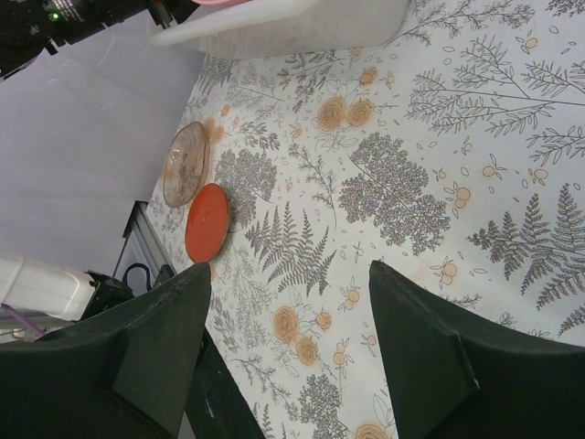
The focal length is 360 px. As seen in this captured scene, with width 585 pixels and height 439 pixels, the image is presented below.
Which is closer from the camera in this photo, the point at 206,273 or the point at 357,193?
the point at 206,273

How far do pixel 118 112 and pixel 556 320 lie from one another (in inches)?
27.81

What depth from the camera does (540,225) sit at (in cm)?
23.7

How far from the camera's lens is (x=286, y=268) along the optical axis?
40.9cm

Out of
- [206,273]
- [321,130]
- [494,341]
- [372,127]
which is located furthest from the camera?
[321,130]

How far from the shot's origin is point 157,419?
0.301 ft

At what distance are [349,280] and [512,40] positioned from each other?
9.26 inches

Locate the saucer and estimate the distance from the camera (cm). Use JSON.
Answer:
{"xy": [207, 222], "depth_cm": 53.0}

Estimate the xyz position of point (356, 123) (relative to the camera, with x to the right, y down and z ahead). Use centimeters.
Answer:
(6.6, -10.2, 36.8)

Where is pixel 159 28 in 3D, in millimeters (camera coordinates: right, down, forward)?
(-190, -277, 507)

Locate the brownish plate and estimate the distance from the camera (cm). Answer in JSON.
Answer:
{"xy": [185, 164], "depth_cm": 63.8}

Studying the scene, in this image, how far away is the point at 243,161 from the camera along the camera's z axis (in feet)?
1.67

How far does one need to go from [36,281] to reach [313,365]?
34.5cm

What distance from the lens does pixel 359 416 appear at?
1.028 feet

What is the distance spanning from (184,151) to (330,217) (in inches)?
14.76

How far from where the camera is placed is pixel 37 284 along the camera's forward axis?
1.409 feet

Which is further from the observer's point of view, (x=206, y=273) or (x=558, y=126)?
(x=558, y=126)

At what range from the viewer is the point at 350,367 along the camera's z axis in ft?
1.08

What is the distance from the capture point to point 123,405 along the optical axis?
74mm
